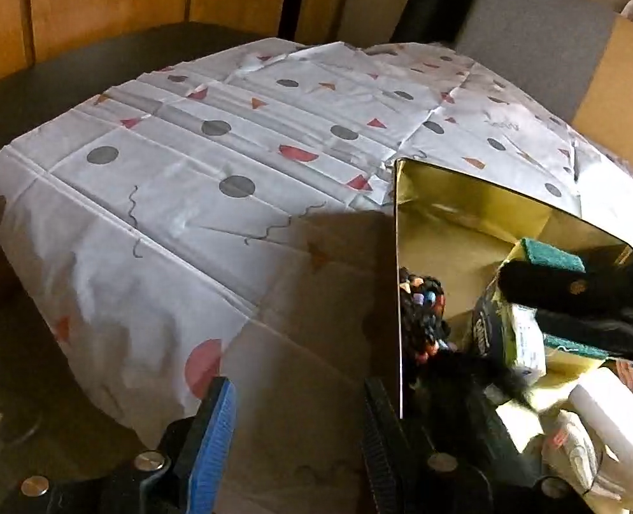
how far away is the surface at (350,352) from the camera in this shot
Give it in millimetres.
roughly 228 millimetres

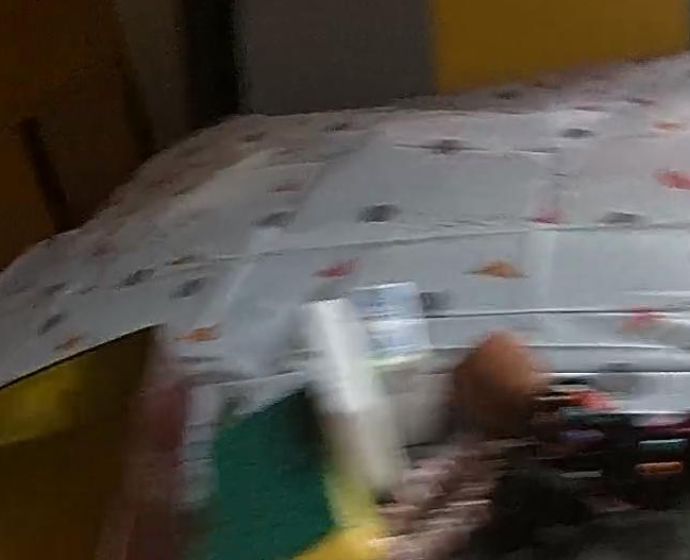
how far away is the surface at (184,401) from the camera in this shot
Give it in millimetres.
roughly 390 millimetres

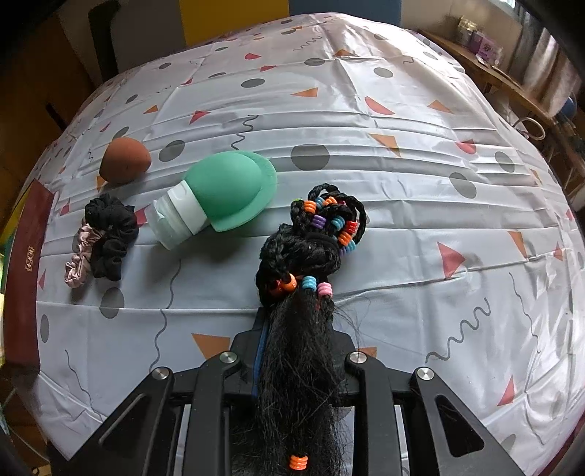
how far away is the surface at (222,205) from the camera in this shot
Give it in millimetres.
roughly 129 millimetres

